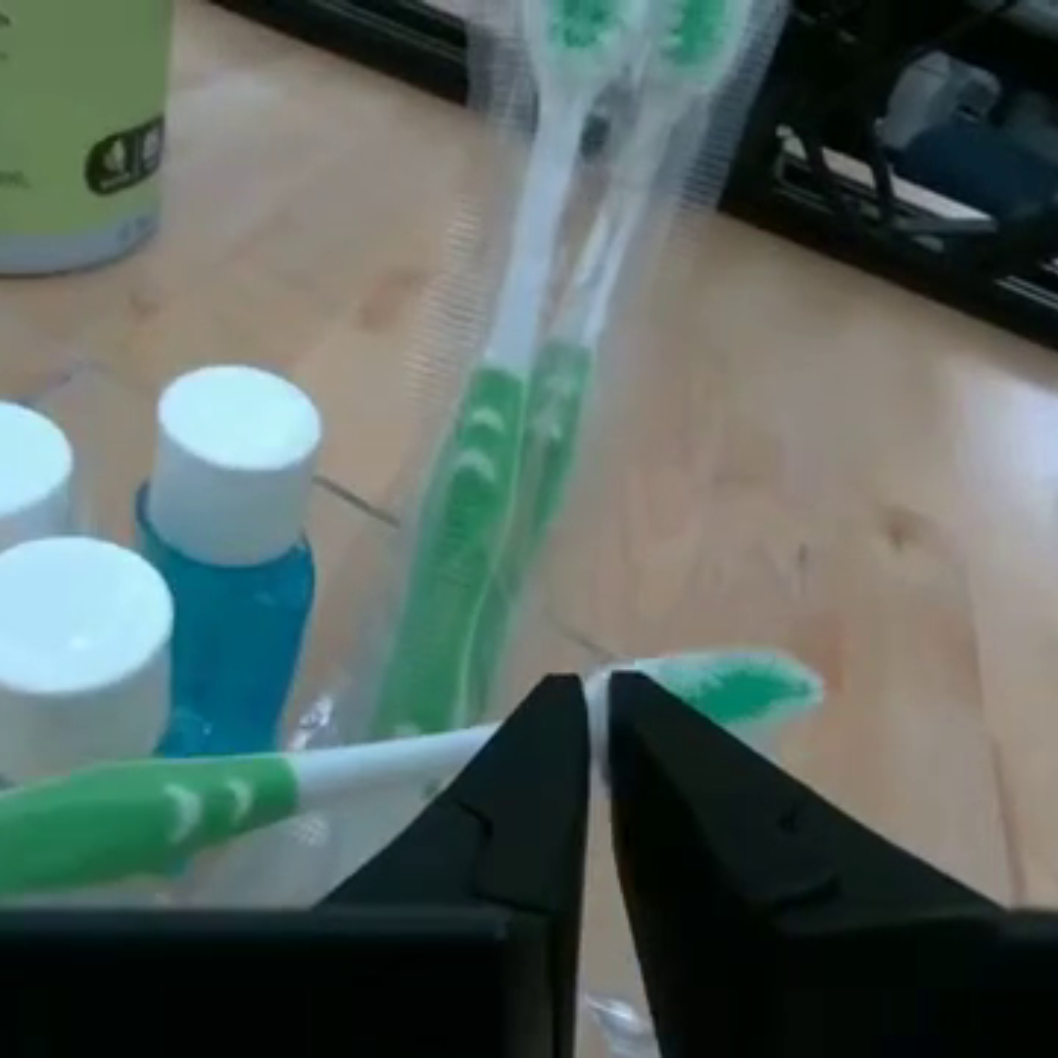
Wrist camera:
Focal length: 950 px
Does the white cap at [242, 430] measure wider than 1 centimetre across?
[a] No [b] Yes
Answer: [b] Yes
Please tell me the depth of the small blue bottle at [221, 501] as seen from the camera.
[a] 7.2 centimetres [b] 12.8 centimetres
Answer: [b] 12.8 centimetres
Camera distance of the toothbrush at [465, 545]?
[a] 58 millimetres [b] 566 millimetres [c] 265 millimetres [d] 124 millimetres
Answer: [d] 124 millimetres
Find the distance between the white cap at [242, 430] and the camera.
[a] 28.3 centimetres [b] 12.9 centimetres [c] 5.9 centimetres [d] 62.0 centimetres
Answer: [b] 12.9 centimetres
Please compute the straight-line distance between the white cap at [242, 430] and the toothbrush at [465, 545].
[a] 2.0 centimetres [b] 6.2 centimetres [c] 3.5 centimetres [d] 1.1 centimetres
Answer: [c] 3.5 centimetres
